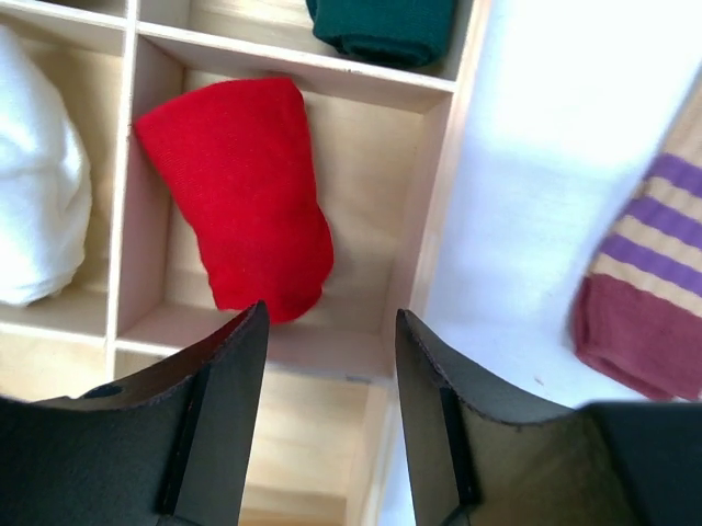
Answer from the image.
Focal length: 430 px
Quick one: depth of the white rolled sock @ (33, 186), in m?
0.163 meters

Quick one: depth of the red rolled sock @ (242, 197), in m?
0.158 meters

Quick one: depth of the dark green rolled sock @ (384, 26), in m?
0.138 meters

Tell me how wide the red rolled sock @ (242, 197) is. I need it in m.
0.052 meters

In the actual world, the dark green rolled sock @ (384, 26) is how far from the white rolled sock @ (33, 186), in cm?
14.3 centimeters

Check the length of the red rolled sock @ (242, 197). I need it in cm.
9.4 centimeters

